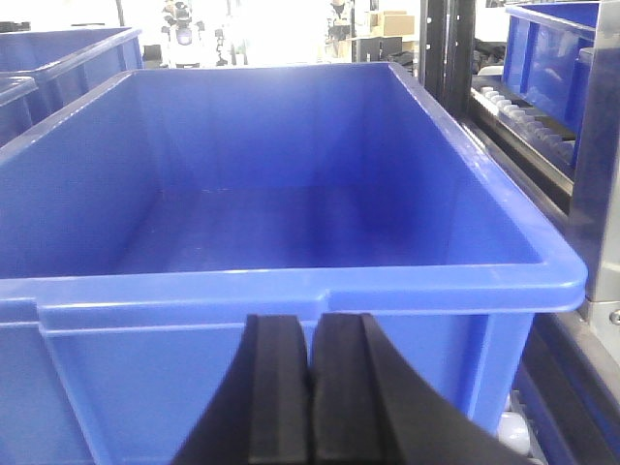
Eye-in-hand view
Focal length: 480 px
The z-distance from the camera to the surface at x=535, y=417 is 39.9 centimetres.
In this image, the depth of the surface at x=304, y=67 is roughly 61.9 centimetres.
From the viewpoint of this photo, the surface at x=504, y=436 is 35.5 centimetres away.
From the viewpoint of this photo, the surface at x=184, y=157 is 65.9 centimetres away.
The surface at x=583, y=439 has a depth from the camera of 35.3 centimetres.
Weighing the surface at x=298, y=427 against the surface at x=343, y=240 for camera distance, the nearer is the surface at x=298, y=427.
